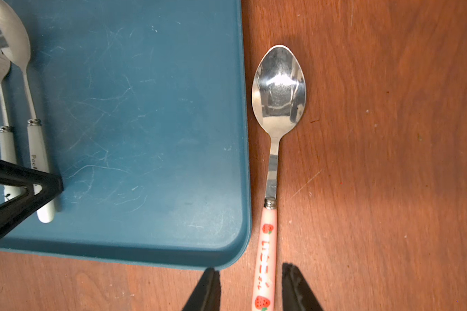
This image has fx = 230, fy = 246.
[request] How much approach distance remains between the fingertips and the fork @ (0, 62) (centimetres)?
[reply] 15 centimetres.
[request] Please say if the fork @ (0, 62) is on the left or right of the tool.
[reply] Left.
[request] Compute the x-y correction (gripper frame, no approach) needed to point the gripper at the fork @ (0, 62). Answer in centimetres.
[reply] 23 centimetres left, then 6 centimetres up.
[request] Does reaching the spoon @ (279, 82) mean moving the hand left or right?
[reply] Right.
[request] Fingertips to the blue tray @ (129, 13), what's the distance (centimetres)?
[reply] 19 centimetres.
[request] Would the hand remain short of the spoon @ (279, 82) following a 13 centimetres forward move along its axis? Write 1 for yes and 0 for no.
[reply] 0
